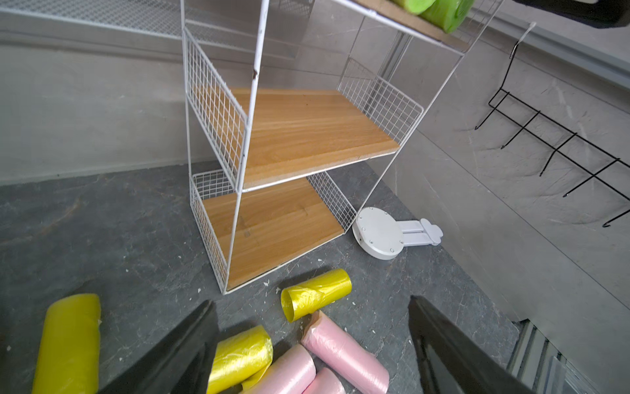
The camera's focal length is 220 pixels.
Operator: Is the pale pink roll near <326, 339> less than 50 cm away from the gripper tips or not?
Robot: yes
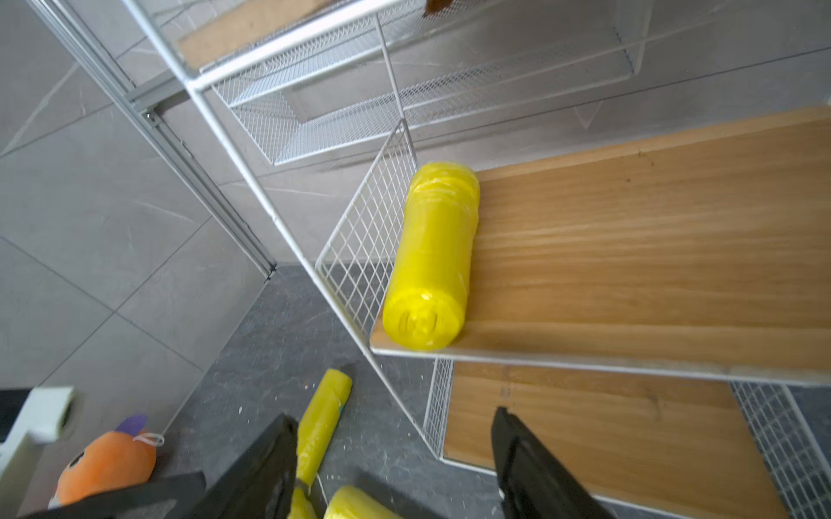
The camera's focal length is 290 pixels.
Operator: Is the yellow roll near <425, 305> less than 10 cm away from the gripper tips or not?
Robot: yes
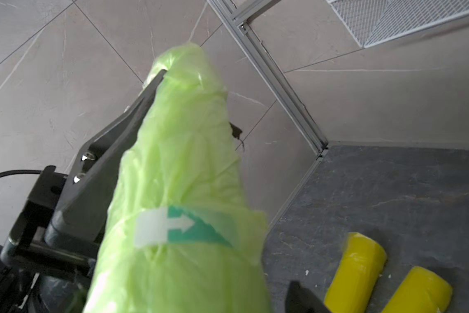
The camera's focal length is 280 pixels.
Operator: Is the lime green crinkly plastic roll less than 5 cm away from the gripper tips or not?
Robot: yes
